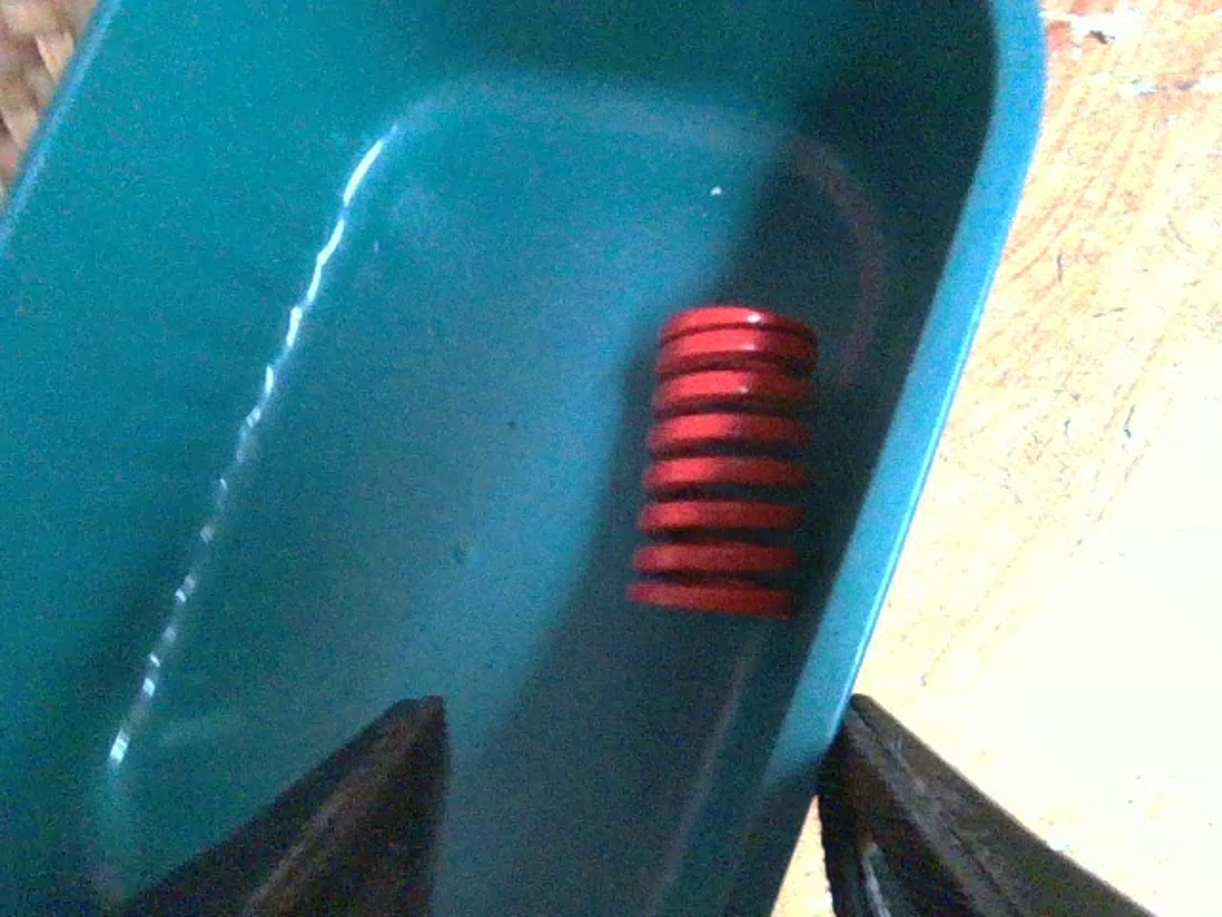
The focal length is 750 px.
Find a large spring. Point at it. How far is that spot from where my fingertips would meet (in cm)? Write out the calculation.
Where the fingertips would meet: pixel (629, 729), depth ≈ 9.5 cm
Large spring: pixel (736, 363), depth ≈ 13.1 cm
Forward = object depth - fingertip depth = 13.1 - 9.5 = 3.6 cm
Right of the fingertips ≈ 1.9 cm
Down from the fingertips ≈ -5.2 cm
Distance = √(forward² + right² + down²) = √(3.6² + 1.9² + (-5.2)²) = 6.6 cm
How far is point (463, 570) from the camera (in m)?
0.164
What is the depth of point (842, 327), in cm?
14.9
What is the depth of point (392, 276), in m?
0.183
